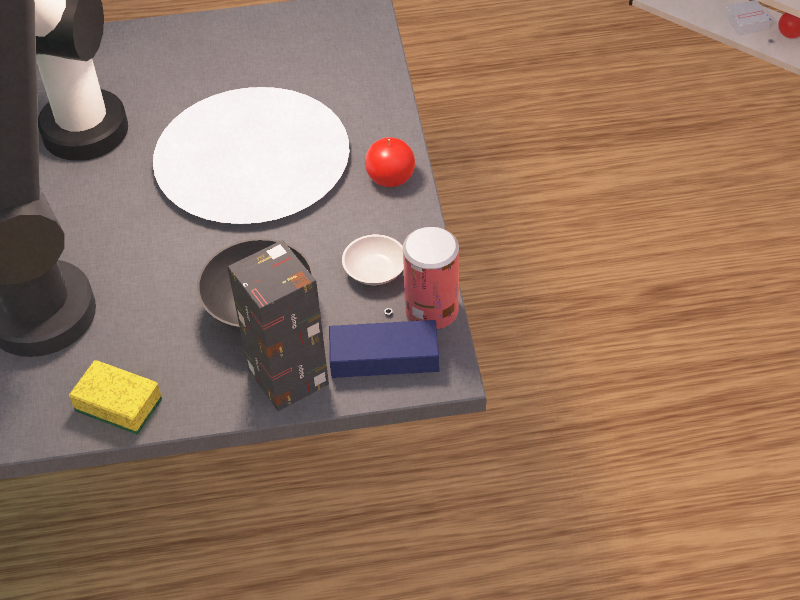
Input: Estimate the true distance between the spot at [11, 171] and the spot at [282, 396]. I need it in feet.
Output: 1.3 feet
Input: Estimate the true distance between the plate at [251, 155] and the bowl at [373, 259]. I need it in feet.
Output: 0.9 feet
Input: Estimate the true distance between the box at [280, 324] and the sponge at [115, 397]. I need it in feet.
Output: 0.8 feet
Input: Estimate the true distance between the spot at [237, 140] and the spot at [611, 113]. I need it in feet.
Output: 4.0 feet
